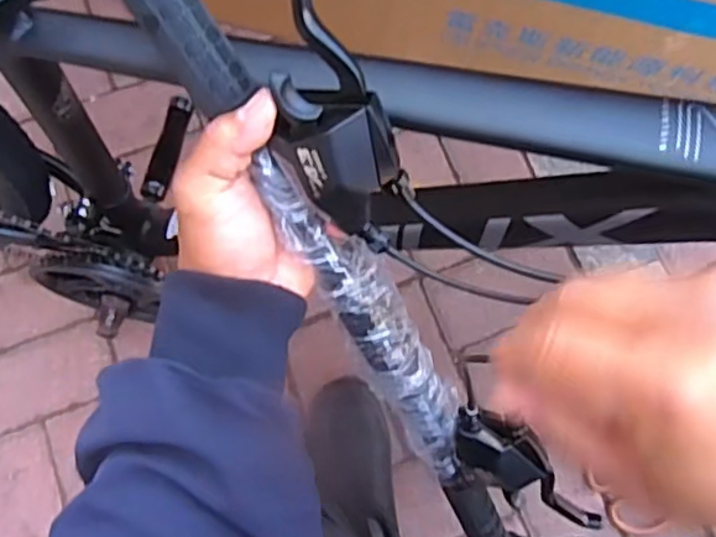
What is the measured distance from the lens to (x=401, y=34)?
33.50 inches

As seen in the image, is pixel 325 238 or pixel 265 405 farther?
pixel 325 238

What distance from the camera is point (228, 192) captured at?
340 mm

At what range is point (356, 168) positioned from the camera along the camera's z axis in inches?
13.40

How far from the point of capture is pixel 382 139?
0.340 m

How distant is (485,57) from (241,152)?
58.7cm

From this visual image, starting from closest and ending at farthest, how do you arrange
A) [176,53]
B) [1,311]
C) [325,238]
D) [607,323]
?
1. [607,323]
2. [176,53]
3. [325,238]
4. [1,311]

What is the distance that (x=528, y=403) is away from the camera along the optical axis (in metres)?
0.275

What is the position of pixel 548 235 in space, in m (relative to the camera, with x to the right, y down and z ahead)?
(0.125, -0.023, 0.469)

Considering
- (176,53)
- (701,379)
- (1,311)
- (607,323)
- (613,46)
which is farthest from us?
(1,311)

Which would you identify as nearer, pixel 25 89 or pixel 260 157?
pixel 260 157

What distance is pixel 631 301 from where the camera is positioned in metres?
0.256

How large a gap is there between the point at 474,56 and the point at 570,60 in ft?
0.368

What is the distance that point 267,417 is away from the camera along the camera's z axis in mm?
341

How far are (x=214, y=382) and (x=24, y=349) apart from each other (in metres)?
0.652

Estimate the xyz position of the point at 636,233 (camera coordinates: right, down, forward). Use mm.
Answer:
(172, -24, 442)

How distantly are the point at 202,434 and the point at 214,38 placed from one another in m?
0.185

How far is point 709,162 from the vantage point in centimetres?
35.7

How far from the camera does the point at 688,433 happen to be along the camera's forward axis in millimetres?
229

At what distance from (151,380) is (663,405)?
216mm

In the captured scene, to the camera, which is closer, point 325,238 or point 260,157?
point 260,157

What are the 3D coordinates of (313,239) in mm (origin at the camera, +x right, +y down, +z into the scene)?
(-26, -17, 388)

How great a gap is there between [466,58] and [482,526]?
20.92 inches
